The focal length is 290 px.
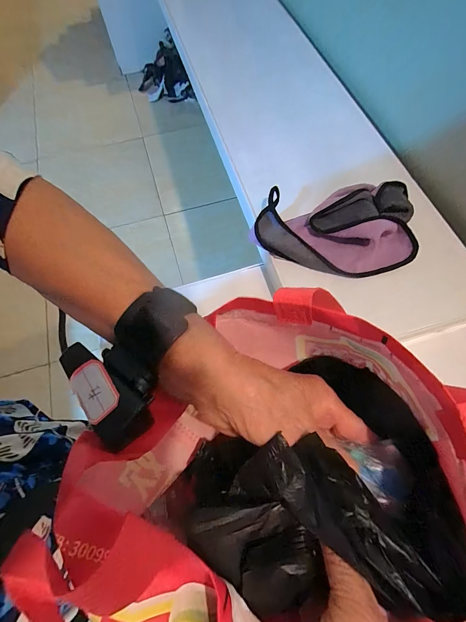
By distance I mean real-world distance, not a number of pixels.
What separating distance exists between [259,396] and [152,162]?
66.69 inches

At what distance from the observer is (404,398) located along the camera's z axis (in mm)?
205

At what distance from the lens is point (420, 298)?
1.401ft

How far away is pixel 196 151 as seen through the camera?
149.4 cm

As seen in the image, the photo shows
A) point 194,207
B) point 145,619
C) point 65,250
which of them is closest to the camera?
point 145,619

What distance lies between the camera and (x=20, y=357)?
1107 mm

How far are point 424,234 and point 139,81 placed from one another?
185.0cm

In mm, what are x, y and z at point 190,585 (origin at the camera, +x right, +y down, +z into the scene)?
(-23, 147, 156)

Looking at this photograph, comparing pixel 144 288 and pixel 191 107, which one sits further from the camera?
pixel 191 107

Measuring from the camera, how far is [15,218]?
17.0 cm

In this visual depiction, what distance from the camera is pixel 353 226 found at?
16.73 inches

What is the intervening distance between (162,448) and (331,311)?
17.6cm

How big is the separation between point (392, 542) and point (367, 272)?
0.369 m

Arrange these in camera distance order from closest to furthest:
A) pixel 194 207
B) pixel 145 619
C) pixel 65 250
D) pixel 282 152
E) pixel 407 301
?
pixel 145 619
pixel 65 250
pixel 407 301
pixel 282 152
pixel 194 207

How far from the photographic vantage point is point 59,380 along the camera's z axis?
1106 mm

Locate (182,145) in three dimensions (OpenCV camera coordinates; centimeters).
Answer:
(-27.0, -88.5, 151.5)

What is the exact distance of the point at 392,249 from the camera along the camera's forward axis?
1.431ft

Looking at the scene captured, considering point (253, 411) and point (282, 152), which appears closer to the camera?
point (253, 411)

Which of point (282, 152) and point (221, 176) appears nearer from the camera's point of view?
point (282, 152)

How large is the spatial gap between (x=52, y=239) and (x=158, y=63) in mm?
1864

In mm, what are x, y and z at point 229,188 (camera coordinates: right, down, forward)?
(-17, -605, 1412)

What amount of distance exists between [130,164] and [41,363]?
45.35 inches

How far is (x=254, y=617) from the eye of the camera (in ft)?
0.533
